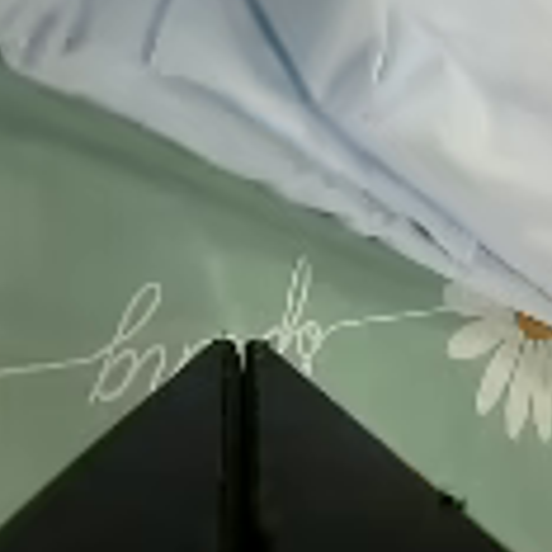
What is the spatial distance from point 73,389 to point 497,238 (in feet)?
0.662

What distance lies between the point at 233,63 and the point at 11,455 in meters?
0.154

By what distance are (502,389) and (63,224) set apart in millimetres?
211

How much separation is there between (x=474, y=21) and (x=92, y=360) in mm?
223

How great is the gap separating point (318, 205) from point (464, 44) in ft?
0.343

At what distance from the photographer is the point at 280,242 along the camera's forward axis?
0.407m

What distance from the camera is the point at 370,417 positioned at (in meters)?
0.429

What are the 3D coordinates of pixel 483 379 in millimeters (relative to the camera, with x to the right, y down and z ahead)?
(85, 42, 469)

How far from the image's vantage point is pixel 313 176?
41.5 cm

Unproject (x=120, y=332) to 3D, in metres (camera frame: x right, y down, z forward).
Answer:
(-0.050, 0.018, 0.366)

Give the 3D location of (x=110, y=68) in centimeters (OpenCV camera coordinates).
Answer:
(-5.4, -6.8, 36.7)

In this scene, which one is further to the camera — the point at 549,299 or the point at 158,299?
the point at 549,299

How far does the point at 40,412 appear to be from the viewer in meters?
0.348

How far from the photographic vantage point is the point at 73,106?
0.358m

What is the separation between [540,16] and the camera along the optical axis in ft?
1.619

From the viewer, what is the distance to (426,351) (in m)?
0.449

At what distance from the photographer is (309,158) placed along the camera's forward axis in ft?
1.357

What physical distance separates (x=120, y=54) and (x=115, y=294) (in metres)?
0.079

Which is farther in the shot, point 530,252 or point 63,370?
point 530,252

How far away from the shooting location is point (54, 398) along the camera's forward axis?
0.351 m
